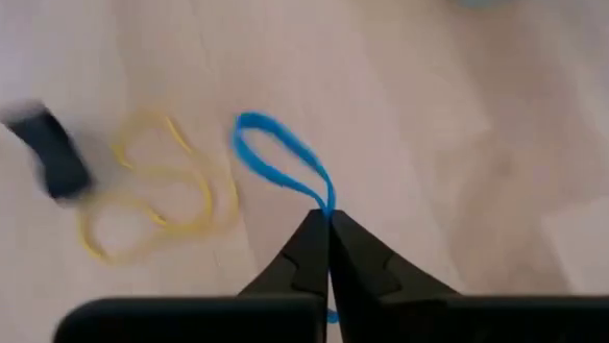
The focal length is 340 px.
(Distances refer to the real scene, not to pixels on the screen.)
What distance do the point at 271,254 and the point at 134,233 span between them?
7.4cm

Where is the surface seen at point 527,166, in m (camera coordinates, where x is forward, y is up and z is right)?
(0.175, 0.003, 0.115)

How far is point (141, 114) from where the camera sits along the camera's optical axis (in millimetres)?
191

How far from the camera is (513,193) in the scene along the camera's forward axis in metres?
0.172

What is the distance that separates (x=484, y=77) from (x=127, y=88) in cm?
20.4

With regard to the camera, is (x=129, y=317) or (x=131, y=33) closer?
(x=129, y=317)

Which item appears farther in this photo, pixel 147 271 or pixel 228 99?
pixel 228 99

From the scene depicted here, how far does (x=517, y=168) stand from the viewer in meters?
0.175

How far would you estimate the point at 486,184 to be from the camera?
174mm

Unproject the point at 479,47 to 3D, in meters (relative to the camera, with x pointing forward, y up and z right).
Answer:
(0.193, 0.071, 0.099)

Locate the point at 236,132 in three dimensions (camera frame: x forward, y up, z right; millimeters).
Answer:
(186, 21, -38)

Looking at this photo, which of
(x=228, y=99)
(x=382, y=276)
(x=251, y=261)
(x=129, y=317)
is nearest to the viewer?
(x=129, y=317)

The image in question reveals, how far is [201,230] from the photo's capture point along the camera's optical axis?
0.174 metres

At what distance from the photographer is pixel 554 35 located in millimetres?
192

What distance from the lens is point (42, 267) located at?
0.173 m

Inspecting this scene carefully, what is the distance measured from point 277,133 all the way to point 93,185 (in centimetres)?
10.5

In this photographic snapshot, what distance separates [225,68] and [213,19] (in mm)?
35

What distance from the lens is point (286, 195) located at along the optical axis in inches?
6.96

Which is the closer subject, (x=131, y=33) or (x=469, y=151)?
(x=469, y=151)

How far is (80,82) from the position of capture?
197 millimetres

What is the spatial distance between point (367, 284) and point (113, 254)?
0.512 ft

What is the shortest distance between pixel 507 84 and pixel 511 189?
0.059 m

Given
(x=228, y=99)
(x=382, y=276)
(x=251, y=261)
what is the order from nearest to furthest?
(x=382, y=276) → (x=251, y=261) → (x=228, y=99)
